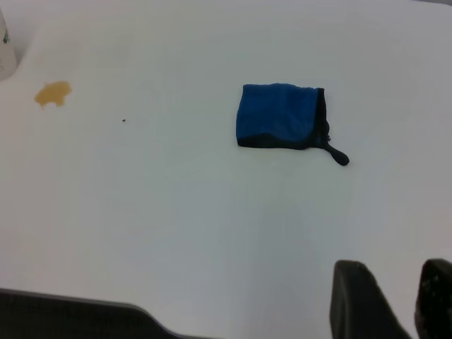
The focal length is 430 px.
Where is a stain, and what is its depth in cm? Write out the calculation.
Location: (53, 94)
Edge pixels: (35, 95), (69, 92)
Apparent size = sqrt((69 - 35)**2 + (95 - 92)**2) = 34 px
Physical size ~ 4.8 cm
Distance from the camera = focal length * physical size / apparent size = 430 * 4.8 / 34 = 60.7 cm
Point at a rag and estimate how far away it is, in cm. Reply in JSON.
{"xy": [284, 118], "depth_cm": 58.6}
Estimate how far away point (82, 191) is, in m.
0.537
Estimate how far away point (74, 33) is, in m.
0.687
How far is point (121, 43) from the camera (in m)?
0.679
